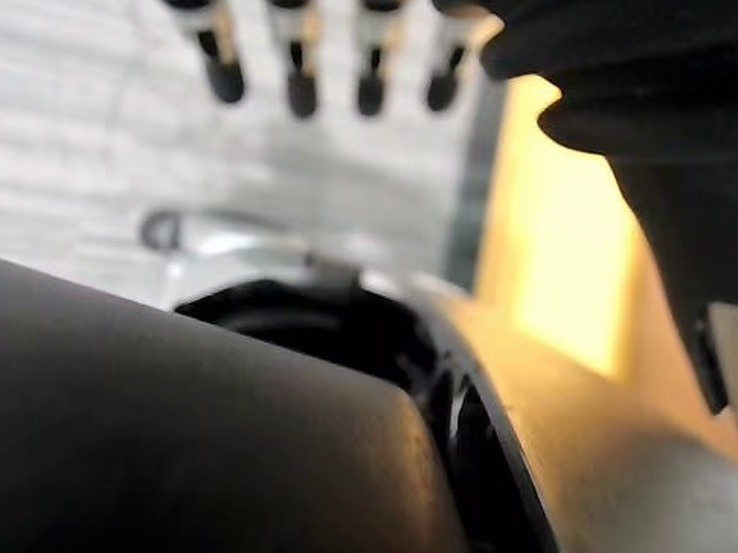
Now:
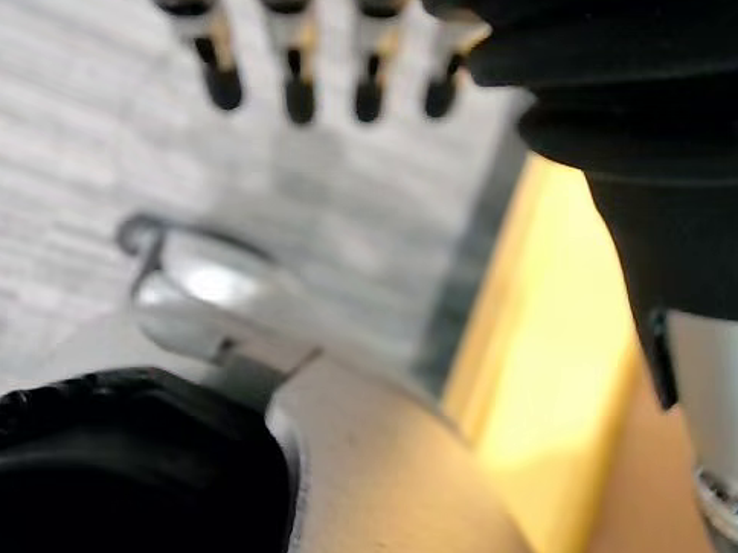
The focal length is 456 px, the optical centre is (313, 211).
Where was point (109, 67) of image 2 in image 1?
[96, 80]
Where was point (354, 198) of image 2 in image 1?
[351, 161]
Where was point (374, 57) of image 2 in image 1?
on the gripper
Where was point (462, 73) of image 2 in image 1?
on the gripper
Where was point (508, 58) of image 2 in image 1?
on the gripper
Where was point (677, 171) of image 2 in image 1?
on the gripper
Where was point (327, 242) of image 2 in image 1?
[333, 207]
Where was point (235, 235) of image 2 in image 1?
[247, 216]
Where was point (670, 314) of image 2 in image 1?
on the gripper
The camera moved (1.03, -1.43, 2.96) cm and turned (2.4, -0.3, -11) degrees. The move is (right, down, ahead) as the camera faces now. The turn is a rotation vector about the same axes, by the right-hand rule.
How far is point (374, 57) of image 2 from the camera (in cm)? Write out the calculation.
In image 1: it moves with the camera, so can't triangulate
Depth ≈ 14.2 cm
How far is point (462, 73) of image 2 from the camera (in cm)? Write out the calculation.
In image 1: it moves with the camera, so can't triangulate
Depth ≈ 14.3 cm
